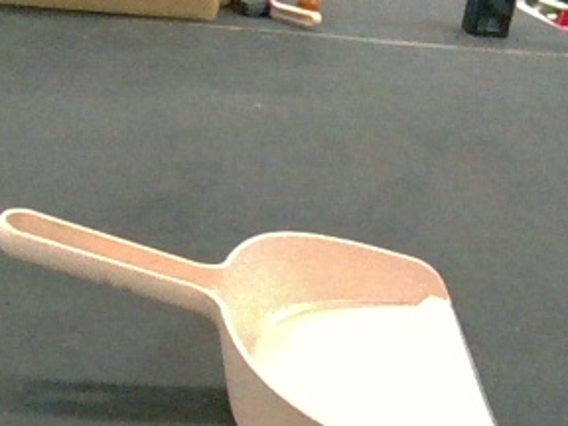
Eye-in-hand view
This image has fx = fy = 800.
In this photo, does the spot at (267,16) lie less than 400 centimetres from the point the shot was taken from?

Yes

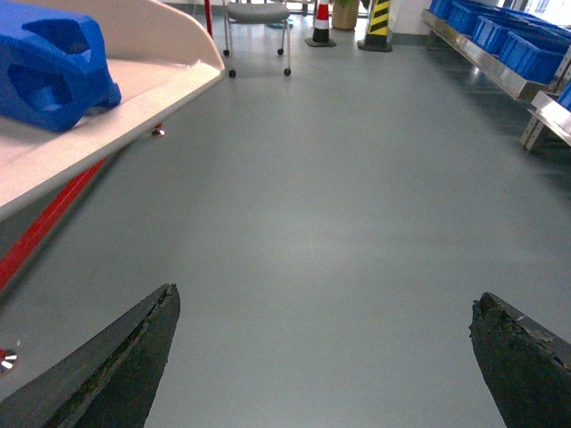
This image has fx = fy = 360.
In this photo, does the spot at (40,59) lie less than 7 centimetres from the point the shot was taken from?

No

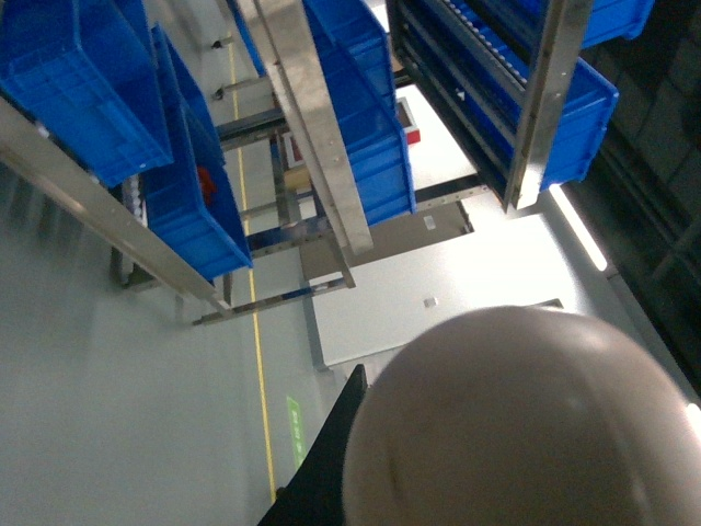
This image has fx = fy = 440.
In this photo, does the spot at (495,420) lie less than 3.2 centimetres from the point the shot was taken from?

No

